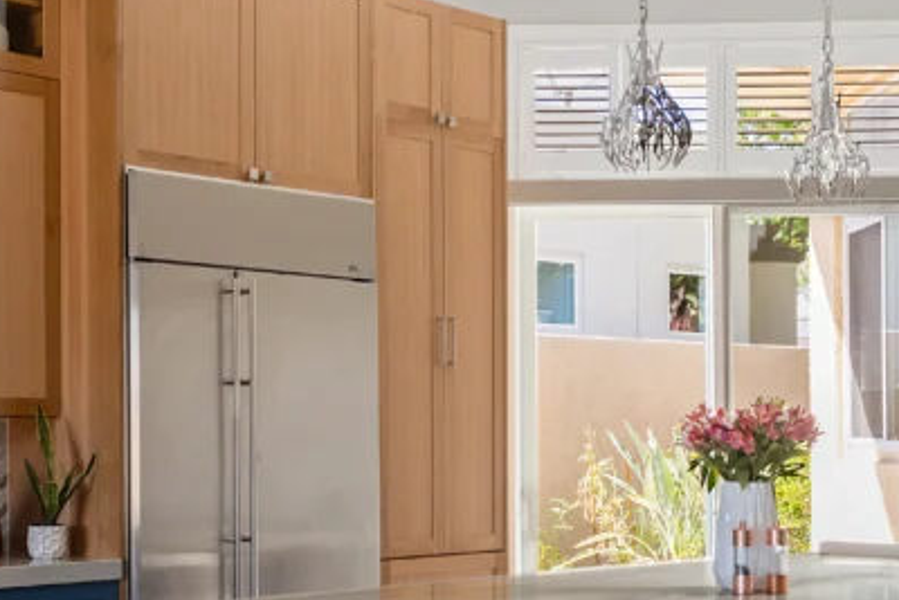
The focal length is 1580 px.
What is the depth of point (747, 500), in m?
3.264
